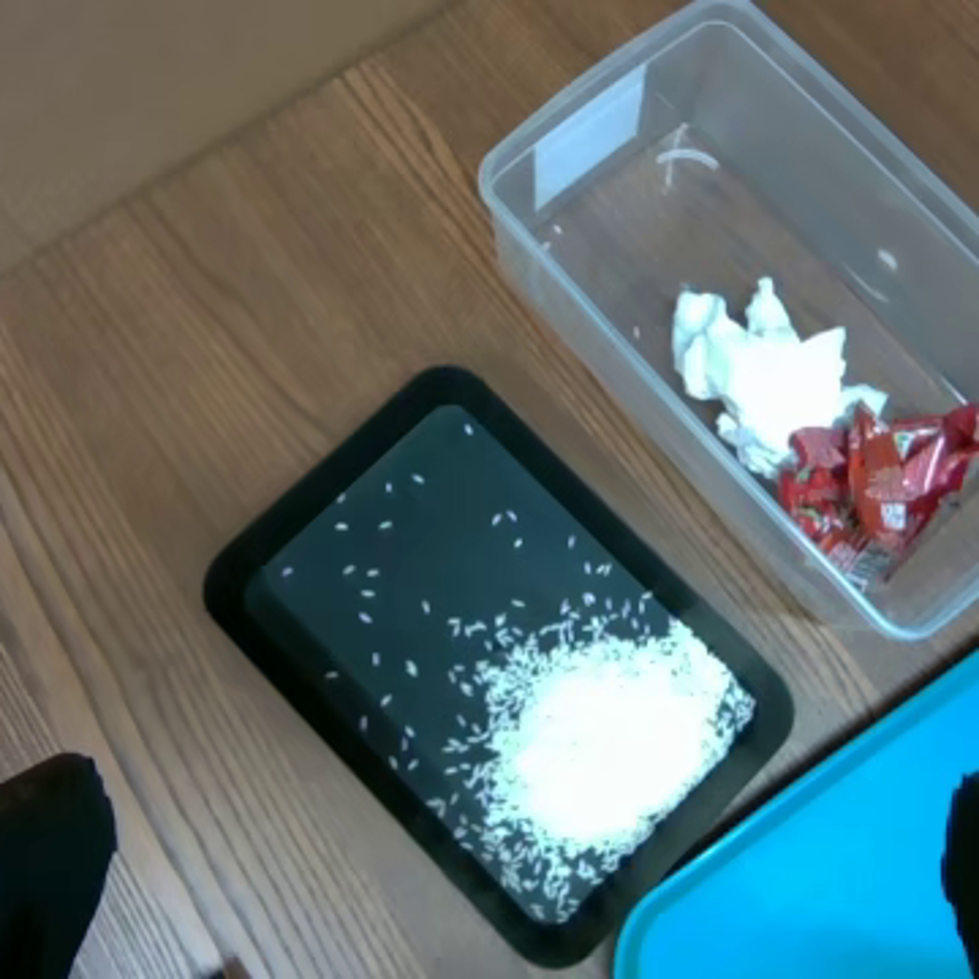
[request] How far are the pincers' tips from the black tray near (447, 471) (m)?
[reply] around 0.415 m
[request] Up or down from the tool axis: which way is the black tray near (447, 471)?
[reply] down
